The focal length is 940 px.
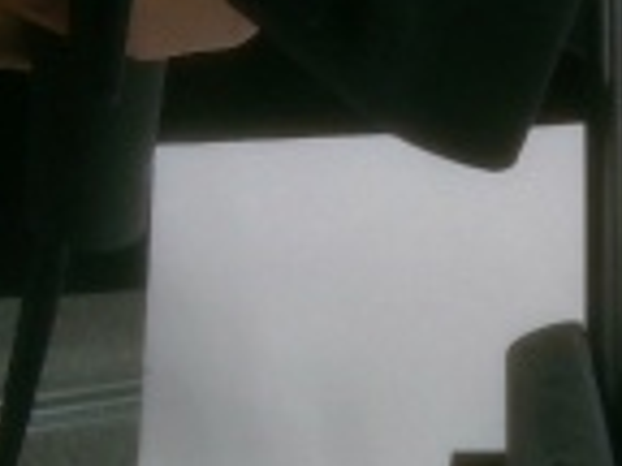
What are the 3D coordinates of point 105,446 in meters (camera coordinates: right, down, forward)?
(-0.269, 0.291, 1.332)

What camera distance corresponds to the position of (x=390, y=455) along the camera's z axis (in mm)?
298

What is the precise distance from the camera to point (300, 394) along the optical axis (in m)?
0.332

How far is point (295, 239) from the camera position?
0.433m

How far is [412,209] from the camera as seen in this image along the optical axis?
0.453 m

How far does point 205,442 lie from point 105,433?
42.94 inches

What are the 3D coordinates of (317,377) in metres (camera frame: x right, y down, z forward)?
(0.003, 0.052, 0.340)

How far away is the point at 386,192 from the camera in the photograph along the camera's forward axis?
0.470m

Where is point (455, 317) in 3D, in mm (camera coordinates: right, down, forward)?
(57, 33, 367)

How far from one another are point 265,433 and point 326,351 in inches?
1.94

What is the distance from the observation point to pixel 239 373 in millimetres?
346

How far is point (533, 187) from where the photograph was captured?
1.534ft

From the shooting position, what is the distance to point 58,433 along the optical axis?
1.367 metres

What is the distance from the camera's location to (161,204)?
1.540 ft
